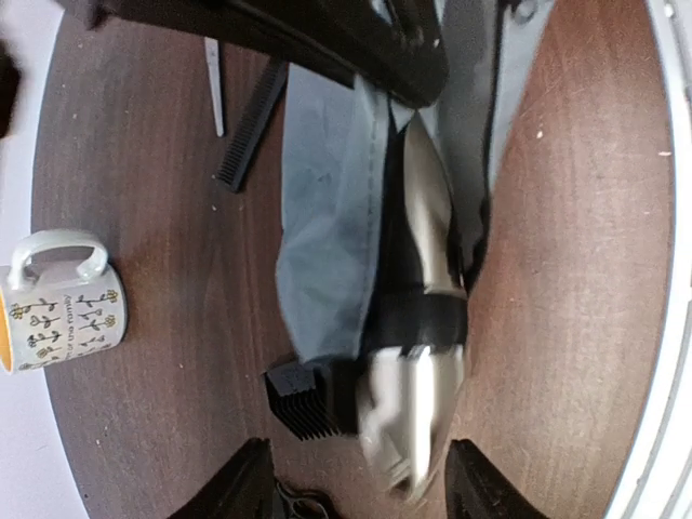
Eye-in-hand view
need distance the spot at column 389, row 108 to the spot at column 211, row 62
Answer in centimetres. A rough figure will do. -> 22
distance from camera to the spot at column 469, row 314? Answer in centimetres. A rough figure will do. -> 18
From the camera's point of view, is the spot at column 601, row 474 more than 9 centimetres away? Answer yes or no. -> yes
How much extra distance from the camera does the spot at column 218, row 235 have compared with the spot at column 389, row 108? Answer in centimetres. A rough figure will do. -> 16
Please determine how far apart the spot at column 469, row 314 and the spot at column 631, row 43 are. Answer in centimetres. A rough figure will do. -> 17
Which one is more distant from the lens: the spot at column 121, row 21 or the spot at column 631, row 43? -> spot at column 121, row 21
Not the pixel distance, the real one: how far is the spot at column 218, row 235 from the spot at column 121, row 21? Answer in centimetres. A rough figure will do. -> 31
